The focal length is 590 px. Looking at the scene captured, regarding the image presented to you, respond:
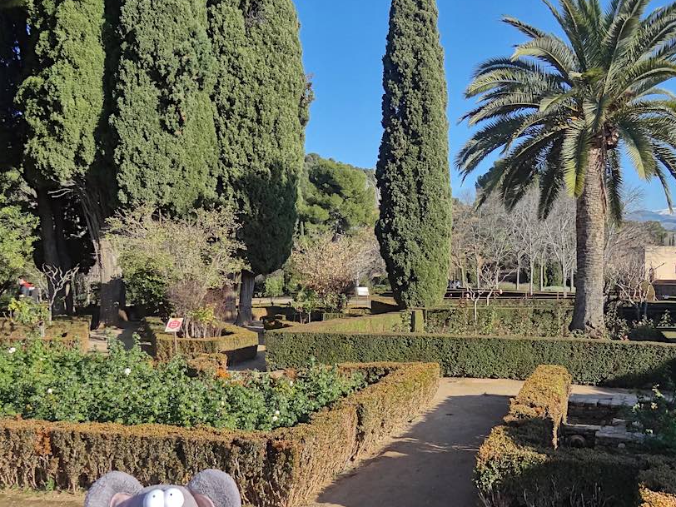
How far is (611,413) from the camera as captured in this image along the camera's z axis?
314 inches

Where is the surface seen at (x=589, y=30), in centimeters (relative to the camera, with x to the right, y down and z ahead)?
(544, -482, 1247)

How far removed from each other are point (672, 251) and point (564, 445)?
148ft

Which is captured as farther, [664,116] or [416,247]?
[416,247]

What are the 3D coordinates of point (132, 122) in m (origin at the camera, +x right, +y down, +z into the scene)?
(-6.24, -4.02, 19.55)

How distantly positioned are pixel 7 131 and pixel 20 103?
2.15 metres

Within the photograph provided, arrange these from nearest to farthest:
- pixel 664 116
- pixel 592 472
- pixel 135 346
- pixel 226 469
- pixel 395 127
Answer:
pixel 592 472, pixel 226 469, pixel 135 346, pixel 664 116, pixel 395 127

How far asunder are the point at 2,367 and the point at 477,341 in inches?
321

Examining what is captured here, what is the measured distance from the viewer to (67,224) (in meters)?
24.5

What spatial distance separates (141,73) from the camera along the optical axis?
1978 centimetres

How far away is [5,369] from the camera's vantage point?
26.8ft

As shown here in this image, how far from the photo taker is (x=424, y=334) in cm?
1260

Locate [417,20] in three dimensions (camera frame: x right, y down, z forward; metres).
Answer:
(2.69, -7.67, 19.76)

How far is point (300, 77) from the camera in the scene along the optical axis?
73.4 ft

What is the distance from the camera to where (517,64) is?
13.5 meters

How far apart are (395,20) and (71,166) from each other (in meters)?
11.3

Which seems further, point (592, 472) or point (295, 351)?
point (295, 351)

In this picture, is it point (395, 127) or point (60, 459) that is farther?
point (395, 127)

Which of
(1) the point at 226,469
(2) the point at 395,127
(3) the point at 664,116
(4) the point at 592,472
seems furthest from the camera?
(2) the point at 395,127

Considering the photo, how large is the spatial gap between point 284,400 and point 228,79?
16.7 meters

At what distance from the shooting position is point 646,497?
3.61 metres

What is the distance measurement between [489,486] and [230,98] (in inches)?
729

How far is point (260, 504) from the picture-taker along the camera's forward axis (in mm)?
5459
